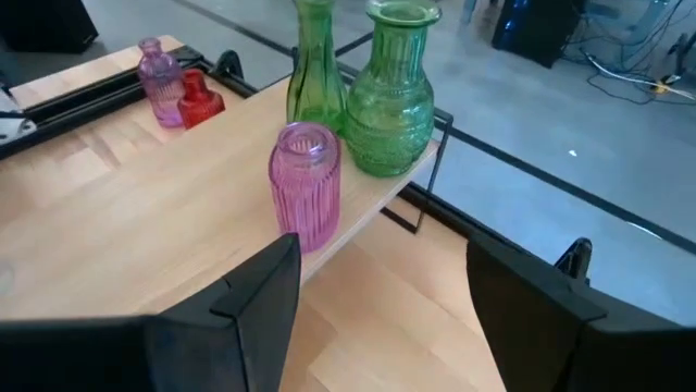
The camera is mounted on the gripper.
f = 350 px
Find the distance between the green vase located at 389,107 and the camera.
Close to 258 millimetres.
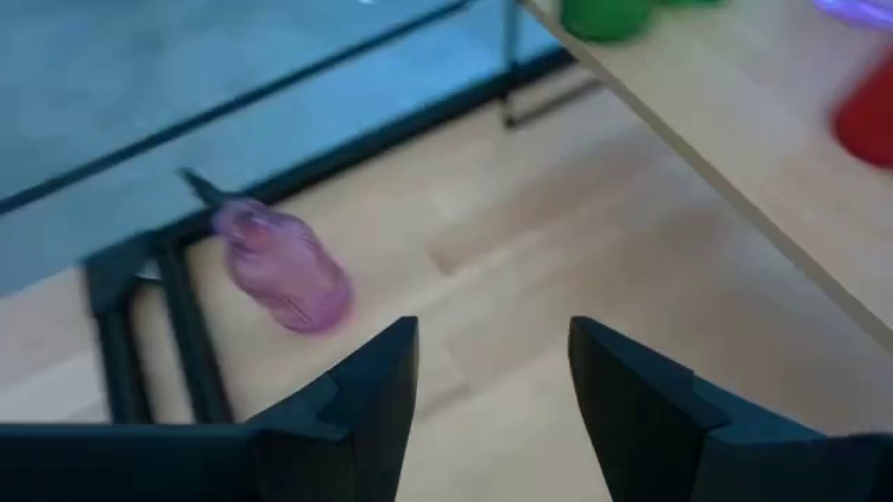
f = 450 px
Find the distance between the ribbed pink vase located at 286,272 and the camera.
Close to 290 millimetres.
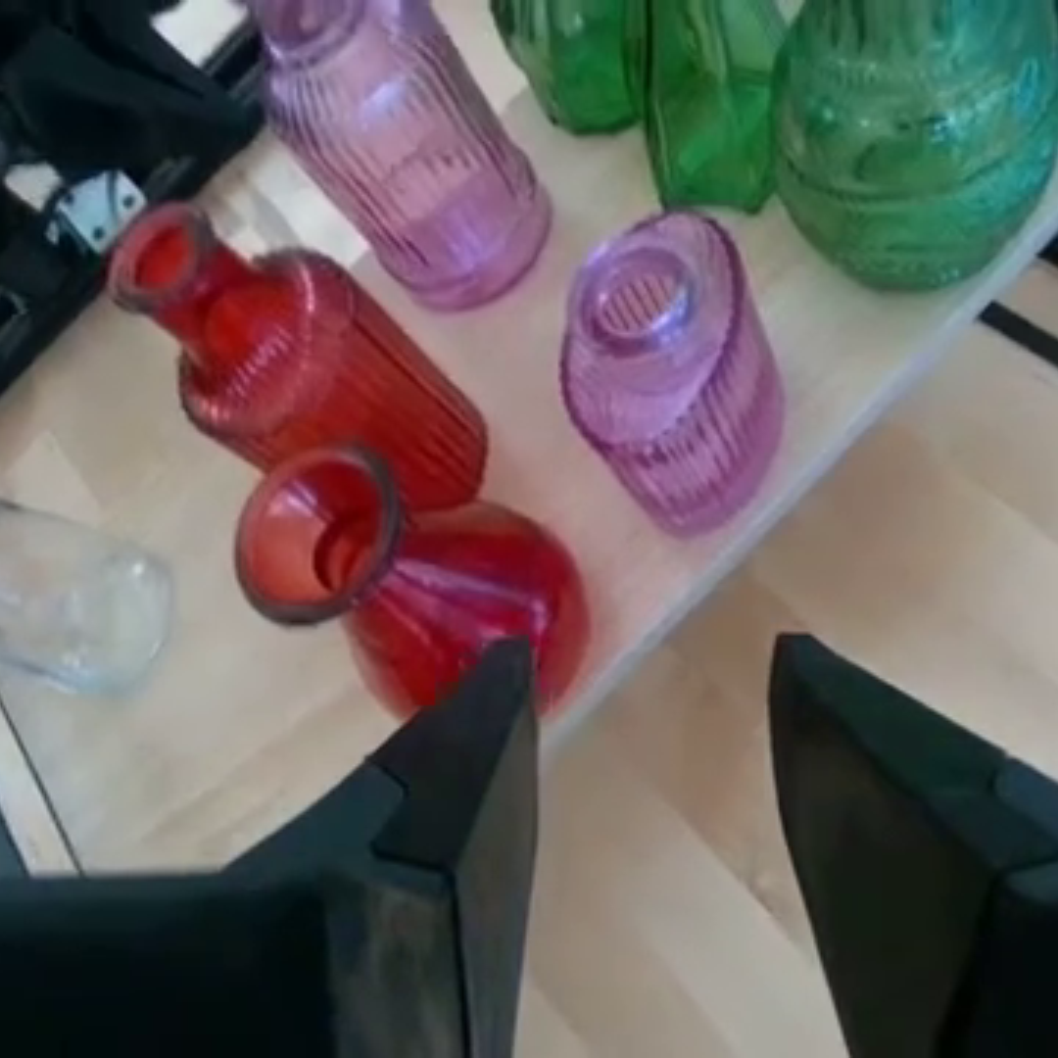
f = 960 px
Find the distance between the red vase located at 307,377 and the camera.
Close to 243 millimetres.
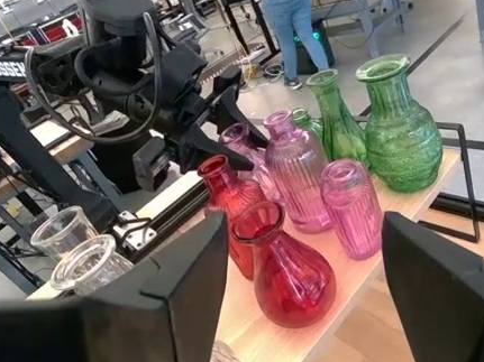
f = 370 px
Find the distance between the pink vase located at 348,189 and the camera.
Close to 310 millimetres.
